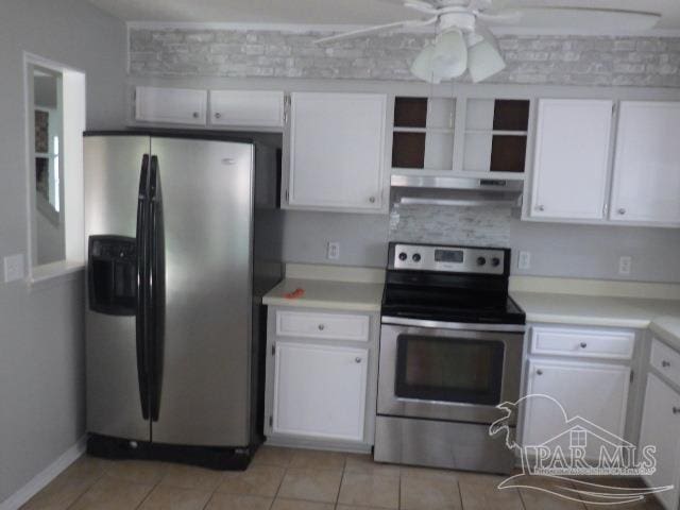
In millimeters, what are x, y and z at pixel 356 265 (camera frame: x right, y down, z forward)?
(103, 63, 3430)

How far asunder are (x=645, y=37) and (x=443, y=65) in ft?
6.40

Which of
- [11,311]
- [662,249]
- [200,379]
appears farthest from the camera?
[662,249]

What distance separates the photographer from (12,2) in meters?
2.24

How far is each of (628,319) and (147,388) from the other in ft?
7.89

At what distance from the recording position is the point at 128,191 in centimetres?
262

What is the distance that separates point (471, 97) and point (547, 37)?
1.64ft

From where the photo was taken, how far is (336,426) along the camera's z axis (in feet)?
9.66

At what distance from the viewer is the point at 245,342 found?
2.73m

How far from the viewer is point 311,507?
8.31ft

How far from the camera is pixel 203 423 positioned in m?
2.77

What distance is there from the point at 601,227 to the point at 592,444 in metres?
1.24

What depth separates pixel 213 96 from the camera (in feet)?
10.3

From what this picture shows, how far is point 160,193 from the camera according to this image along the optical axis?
102 inches

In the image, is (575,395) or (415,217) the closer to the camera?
(575,395)

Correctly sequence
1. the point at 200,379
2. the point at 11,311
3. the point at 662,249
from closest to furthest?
the point at 11,311 → the point at 200,379 → the point at 662,249

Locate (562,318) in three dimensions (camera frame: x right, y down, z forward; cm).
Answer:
(110, 31, 272)

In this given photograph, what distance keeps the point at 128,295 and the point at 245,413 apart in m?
0.83

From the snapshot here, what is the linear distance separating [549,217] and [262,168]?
157cm

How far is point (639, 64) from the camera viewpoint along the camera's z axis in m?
2.91

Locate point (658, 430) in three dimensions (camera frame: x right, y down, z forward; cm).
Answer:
(148, 82, 255)

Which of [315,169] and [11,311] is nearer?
[11,311]

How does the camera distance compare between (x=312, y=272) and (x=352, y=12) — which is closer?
(x=352, y=12)
